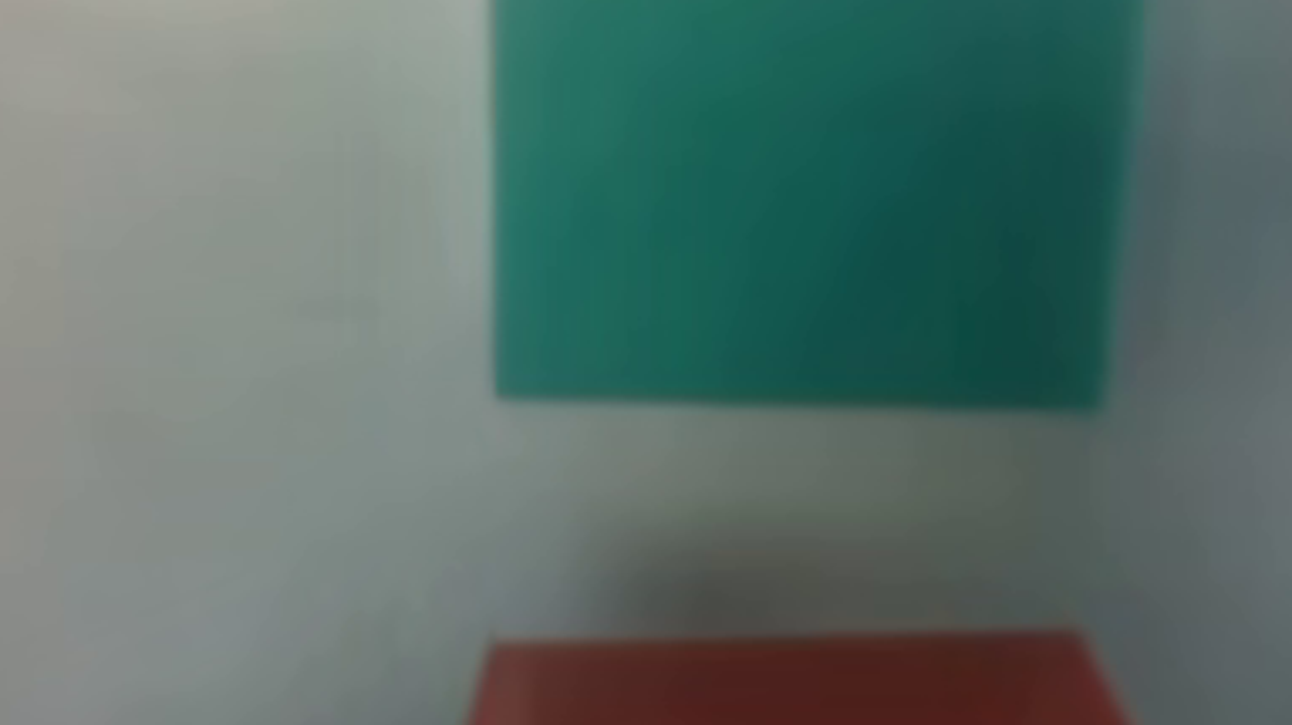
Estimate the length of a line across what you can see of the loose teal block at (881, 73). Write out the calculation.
Actual size ≈ 5.2 cm
Endpoints: (492, 63), (1140, 80)
Size in the image = √((1140 − 492)² + (80 − 63)²) = 648 px
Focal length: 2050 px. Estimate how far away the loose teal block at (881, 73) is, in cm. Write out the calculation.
Distance from the camera = focal length × actual size ÷ size in the image = 2050 × 5.2 ÷ 648 = 16.5 cm
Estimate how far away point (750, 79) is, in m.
0.161
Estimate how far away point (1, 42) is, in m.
0.156
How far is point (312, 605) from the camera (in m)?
0.171
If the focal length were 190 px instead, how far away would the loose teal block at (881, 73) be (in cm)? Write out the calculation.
Distance from the camera = focal length × actual size ÷ size in the image = 190 × 5.2 ÷ 648 = 1.5 cm
